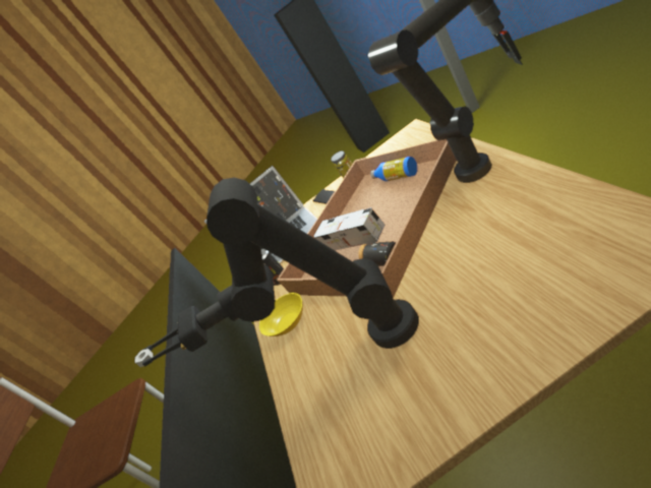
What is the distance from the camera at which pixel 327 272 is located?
2.954 ft

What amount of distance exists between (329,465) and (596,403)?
870 mm

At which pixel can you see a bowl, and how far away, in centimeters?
(283, 315), 134.1 centimeters

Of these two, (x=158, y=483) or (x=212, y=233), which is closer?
(x=212, y=233)

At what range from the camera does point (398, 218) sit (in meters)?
1.378

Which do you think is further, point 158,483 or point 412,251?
point 158,483

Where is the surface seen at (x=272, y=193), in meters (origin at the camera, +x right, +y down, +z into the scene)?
(-0.213, -0.201, 1.750)

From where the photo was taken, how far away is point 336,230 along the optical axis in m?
1.290

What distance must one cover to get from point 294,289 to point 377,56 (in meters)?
0.704

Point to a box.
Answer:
(351, 230)

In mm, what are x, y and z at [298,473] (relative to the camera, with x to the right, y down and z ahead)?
(-56, 478, 914)

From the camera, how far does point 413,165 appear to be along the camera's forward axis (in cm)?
149.8

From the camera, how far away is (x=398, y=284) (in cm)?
115.2

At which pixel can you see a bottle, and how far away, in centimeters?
[396, 169], 149.8 centimeters

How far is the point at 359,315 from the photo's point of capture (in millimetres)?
951

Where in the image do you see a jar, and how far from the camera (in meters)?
[342,163], 1.692 meters

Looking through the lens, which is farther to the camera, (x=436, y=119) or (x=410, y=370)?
(x=436, y=119)

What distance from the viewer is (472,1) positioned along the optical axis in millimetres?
1306

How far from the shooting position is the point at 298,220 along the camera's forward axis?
174.0cm

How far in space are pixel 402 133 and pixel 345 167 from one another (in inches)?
12.02

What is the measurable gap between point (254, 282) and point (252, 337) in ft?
3.387
